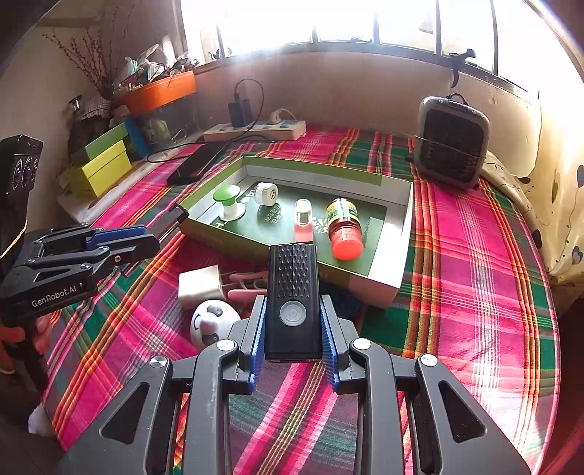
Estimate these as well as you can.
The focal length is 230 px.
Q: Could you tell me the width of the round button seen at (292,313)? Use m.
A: 0.013 meters.
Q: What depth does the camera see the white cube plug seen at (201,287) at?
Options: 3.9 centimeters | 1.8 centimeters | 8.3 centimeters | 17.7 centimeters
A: 17.7 centimeters
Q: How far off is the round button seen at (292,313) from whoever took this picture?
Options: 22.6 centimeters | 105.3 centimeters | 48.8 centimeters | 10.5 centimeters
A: 10.5 centimeters
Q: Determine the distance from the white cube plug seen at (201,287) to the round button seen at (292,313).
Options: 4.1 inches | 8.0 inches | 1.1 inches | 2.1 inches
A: 4.1 inches
